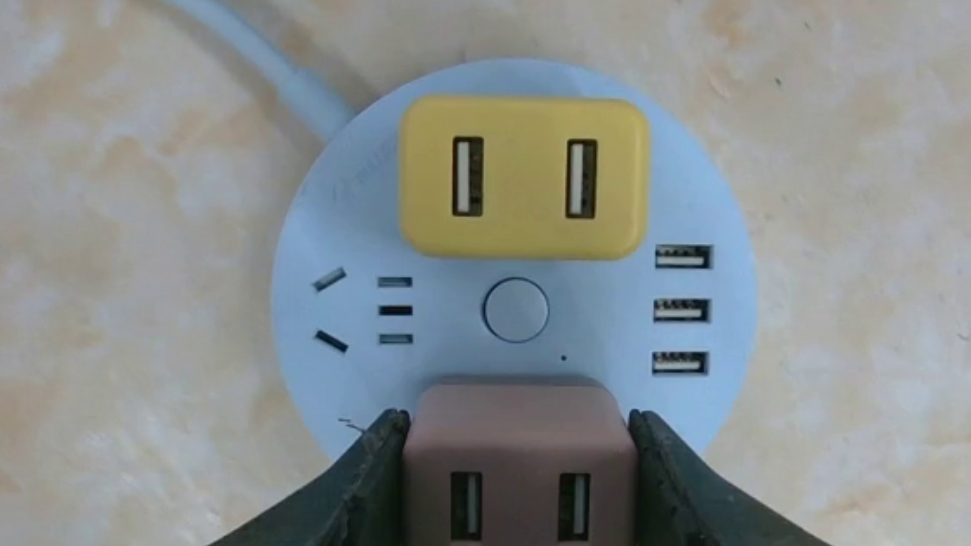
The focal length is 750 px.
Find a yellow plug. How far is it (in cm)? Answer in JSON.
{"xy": [522, 175], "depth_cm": 11.6}
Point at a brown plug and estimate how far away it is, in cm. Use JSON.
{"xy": [519, 496], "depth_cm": 12.2}
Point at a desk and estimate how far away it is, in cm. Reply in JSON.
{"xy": [35, 351], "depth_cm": 18.4}
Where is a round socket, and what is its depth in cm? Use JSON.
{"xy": [314, 226], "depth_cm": 15.9}
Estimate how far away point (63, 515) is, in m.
0.191
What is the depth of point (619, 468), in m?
0.122
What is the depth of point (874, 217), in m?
0.212
